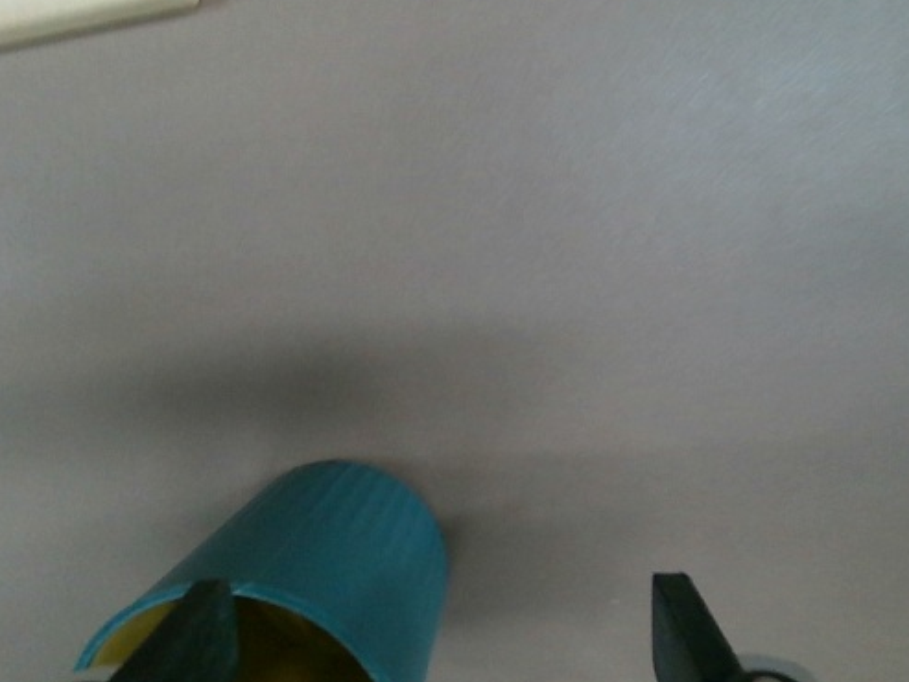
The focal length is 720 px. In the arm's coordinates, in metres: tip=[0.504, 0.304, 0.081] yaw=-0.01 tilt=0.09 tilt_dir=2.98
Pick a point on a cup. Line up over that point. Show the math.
Cup: at (349, 570)
Going straight down, the gripper lands at: (476, 485)
Offset right in the picture: about -0.026 m
Offset up in the picture: about -0.002 m
Picture right, in the arm's axes = (cos(yaw), sin(yaw)) = (cos(-0.01), sin(-0.01)) = (1.000, -0.010)
Picture up, in the arm's axes = (-sin(yaw), cos(yaw)) = (0.010, 1.000)
Move = offset right * picture right + offset up * picture up = -0.026 * (1.000, -0.010) + (-0.002) * (0.010, 1.000) = (-0.026, -0.002) m
Goal = tip + move = (0.504, 0.304) + (-0.026, -0.002) = (0.478, 0.302) m
Length of the move = sqrt((-0.026)^2 + (-0.002)^2) = 0.026 m
Lined up already (within 0.02 m)? 0.026 >= 0.02, so no
